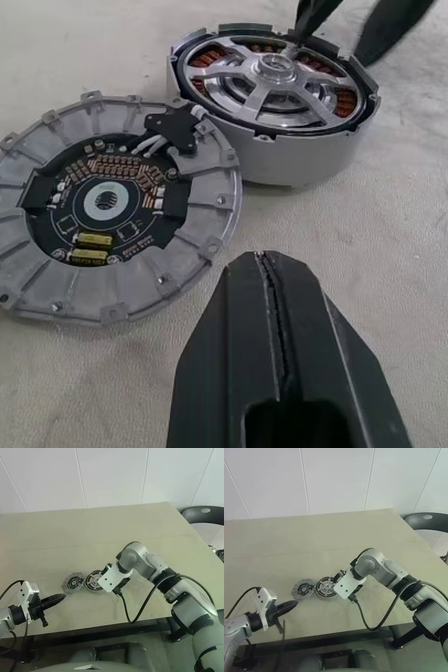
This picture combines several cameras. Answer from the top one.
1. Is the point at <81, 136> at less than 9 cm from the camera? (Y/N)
N
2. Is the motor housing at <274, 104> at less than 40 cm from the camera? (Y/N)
Y
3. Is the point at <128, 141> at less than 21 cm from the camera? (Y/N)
Y
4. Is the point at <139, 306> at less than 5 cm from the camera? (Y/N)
N
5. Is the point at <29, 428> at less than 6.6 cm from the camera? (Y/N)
N
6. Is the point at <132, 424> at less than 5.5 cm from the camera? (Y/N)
N
